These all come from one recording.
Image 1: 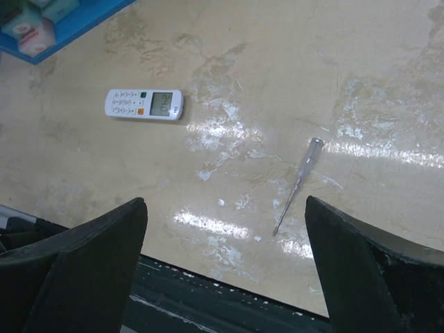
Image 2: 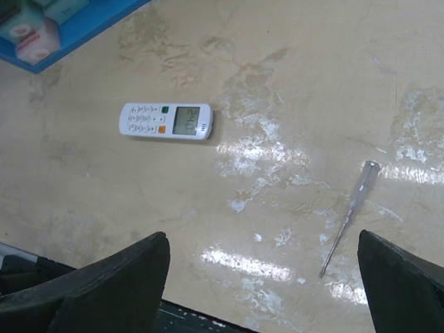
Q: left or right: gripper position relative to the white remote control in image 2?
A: right
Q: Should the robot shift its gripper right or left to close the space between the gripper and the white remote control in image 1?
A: left
